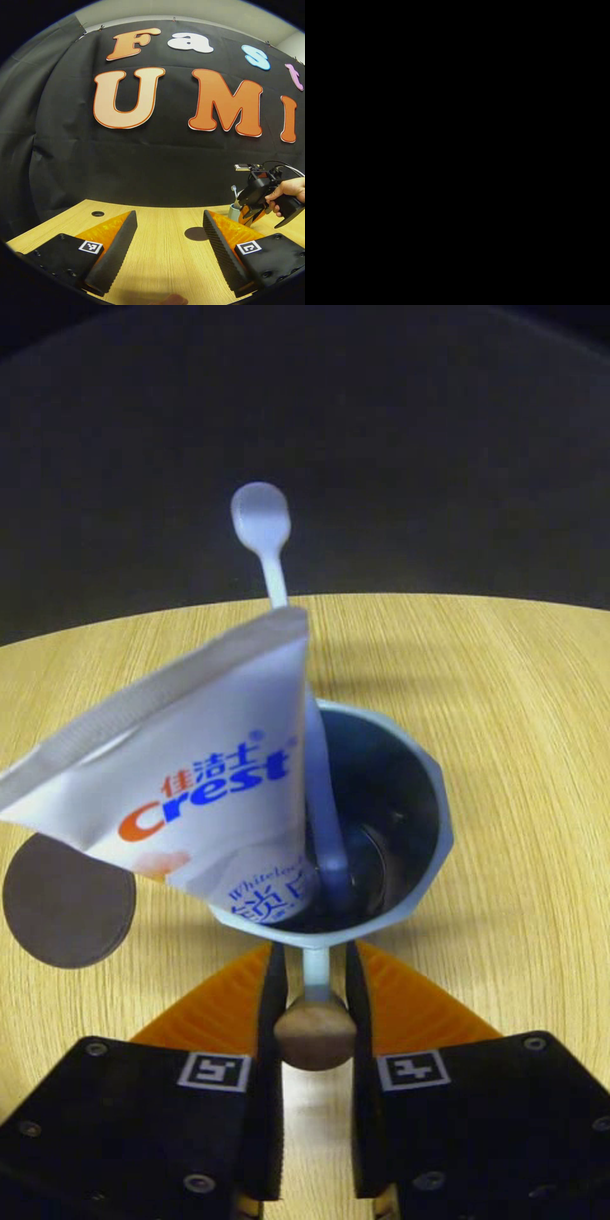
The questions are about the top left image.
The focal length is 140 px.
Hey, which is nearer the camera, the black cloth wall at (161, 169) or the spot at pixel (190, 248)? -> Going with the spot at pixel (190, 248).
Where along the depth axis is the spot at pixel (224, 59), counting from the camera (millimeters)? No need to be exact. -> Approximately 450 millimetres.
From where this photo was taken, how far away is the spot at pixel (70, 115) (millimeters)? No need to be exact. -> About 542 millimetres.
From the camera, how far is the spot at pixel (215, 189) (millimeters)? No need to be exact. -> I'd say 542 millimetres.
